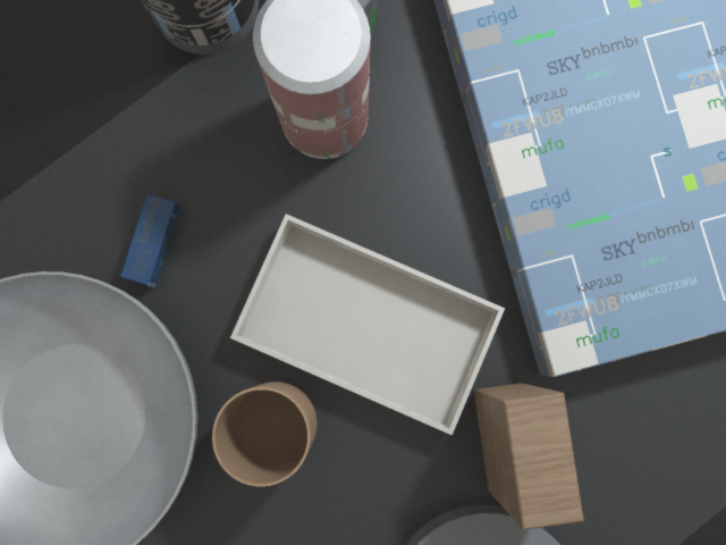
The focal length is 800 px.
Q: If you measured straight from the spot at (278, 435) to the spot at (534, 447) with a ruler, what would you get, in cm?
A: 16
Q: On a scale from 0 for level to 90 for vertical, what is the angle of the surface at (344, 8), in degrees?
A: 1
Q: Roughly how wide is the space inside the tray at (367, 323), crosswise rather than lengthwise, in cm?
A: 7
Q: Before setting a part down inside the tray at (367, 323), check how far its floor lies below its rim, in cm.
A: 2
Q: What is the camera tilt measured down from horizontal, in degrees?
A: 85
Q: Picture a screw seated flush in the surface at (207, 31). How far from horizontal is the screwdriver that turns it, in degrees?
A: 0
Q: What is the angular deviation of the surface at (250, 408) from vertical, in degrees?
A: 90
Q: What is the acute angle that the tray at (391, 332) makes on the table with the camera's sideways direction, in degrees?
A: 23
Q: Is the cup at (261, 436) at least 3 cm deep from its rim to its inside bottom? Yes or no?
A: Yes.
